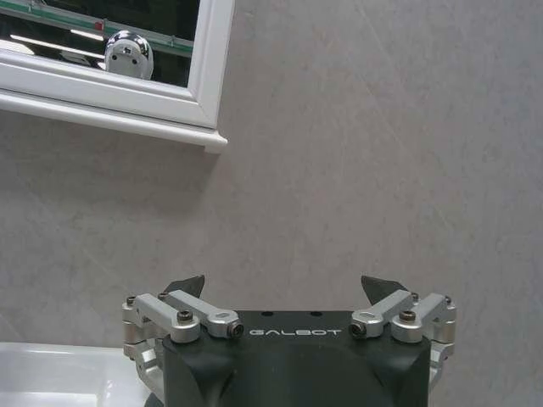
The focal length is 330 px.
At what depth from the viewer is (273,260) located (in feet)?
1.980

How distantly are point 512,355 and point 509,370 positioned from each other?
0.035 metres

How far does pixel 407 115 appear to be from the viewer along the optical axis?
643 millimetres

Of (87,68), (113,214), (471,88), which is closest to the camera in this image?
(87,68)

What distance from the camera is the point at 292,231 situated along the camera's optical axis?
1.994 feet

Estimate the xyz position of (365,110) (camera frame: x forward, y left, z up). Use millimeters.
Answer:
(625, -186, 178)

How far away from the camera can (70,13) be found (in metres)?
0.457

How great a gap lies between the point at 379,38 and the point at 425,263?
45.2 cm

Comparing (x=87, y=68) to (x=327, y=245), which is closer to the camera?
(x=87, y=68)

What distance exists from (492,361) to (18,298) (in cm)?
93.0

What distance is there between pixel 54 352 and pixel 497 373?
2.875 ft

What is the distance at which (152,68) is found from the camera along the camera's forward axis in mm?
478

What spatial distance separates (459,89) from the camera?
662 millimetres

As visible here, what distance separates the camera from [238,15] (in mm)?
570

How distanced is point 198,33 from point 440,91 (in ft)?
1.594

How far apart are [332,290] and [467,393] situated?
0.397m

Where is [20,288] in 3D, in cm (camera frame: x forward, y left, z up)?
(52.1, 39.7, -13.7)

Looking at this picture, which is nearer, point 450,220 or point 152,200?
point 152,200

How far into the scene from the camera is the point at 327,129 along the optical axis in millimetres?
613

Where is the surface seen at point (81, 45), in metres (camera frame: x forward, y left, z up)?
(0.458, 0.262, 0.224)

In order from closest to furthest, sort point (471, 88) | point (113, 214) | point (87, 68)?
point (87, 68) → point (113, 214) → point (471, 88)

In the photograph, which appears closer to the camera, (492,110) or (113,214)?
(113,214)

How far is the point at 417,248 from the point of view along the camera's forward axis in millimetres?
659
